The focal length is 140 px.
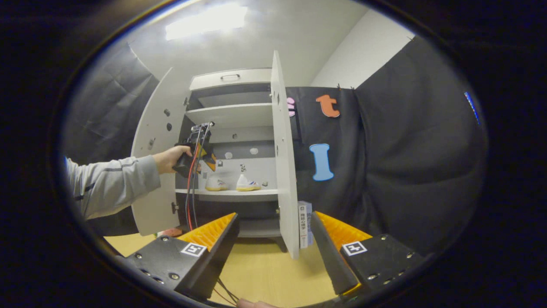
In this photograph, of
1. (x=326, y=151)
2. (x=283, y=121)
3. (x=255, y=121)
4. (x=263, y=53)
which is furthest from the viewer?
(x=263, y=53)

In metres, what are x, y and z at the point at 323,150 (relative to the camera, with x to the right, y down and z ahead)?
(0.399, -0.032, 1.051)

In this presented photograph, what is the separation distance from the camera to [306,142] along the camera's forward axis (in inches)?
42.18

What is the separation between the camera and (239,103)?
0.856 metres

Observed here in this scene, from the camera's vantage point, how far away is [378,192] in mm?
851

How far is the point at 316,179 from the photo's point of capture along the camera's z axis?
1.004m

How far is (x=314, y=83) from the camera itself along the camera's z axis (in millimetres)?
2204

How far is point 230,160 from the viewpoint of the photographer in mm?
834

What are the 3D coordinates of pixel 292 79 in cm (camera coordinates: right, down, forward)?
(35.9, -160.5, 228.9)

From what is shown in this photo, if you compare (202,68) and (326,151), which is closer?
(326,151)

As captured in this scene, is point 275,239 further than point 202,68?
No

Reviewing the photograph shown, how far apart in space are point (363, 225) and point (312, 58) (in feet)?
8.664

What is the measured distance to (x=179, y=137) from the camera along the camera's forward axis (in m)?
0.584

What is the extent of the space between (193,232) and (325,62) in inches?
105.69

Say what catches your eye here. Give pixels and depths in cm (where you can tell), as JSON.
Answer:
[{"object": "grey sleeve", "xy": [109, 182]}, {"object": "book", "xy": [304, 222], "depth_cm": 55.3}]

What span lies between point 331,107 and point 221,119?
95.3 centimetres

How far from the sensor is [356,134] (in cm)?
105.4

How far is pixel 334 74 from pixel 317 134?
4.281ft
